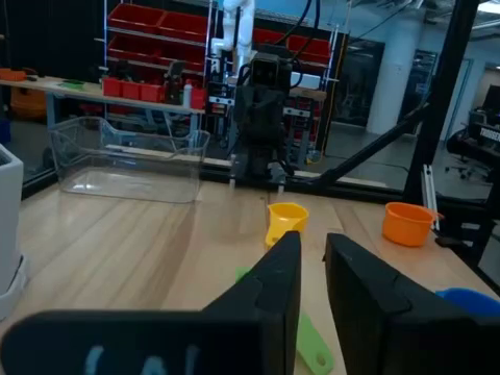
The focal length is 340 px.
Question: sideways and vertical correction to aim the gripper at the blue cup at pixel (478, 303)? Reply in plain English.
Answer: Before approaching the blue cup at pixel (478, 303), the arm must first move 20.8 cm right and 19.7 cm down.

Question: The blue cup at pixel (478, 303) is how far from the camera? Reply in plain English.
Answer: The camera sees the blue cup at pixel (478, 303) at a depth of 38.4 cm.

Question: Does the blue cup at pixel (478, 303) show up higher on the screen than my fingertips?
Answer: No.

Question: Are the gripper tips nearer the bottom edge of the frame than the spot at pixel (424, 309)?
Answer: No.

